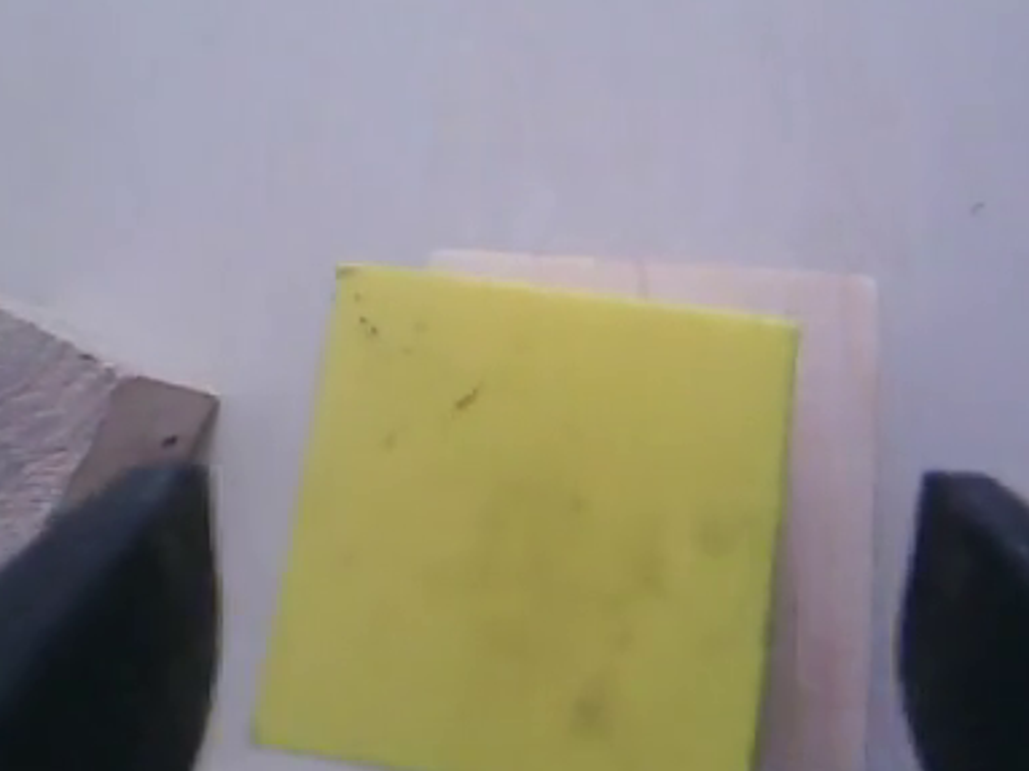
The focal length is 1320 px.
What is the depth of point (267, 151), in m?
0.32
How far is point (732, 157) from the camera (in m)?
0.31
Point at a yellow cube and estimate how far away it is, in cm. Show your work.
Location: (541, 514)
Edges: (300, 497), (768, 580)
Apparent span = sqrt((768 - 300)**2 + (580 - 497)**2) = 475 px
Actual span ~ 5.7 cm
Distance from the camera = focal length * actual span / apparent span = 1320 * 5.7 / 475 = 15.8 cm
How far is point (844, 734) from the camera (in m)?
0.20
